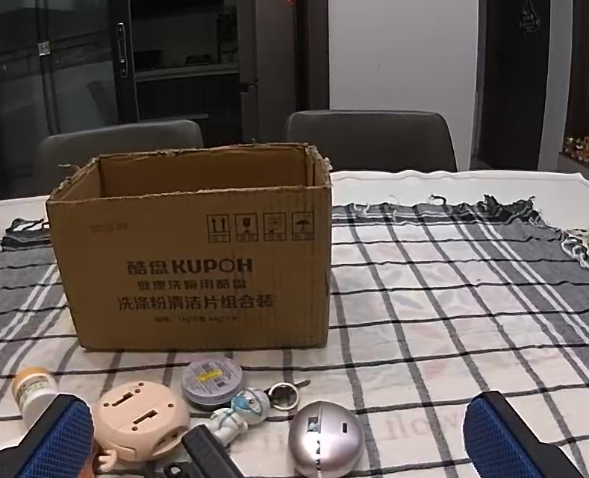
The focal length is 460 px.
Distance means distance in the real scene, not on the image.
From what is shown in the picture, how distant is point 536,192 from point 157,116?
3.202 metres

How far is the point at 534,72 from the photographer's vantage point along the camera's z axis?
2.847 m

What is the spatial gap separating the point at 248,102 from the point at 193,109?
1.797m

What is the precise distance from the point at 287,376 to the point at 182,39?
143.94 inches

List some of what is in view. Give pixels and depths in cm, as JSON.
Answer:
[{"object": "black flashlight", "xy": [222, 471], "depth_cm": 25.0}, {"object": "round tin", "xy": [210, 383], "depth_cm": 33.6}, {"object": "silver egg-shaped gadget", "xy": [328, 438], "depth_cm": 27.5}, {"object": "open cardboard box", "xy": [196, 259], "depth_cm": 35.5}, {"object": "little figurine keychain", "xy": [243, 409], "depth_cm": 30.7}]

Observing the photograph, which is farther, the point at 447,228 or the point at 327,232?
the point at 447,228

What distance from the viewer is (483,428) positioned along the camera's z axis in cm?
9.5

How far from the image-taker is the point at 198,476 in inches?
9.93

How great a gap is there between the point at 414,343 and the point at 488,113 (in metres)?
3.733

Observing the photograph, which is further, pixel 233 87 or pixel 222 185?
pixel 233 87

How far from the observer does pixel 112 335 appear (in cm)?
38.4

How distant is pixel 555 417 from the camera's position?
308 millimetres

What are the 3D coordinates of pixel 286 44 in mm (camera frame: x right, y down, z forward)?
(-28, -781, 1730)

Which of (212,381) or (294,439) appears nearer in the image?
(294,439)

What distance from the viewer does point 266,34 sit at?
1.715m

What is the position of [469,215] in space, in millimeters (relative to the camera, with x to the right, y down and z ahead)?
(273, -39, 685)

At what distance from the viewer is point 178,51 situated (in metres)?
3.483

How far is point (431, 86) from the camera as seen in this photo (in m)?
1.637
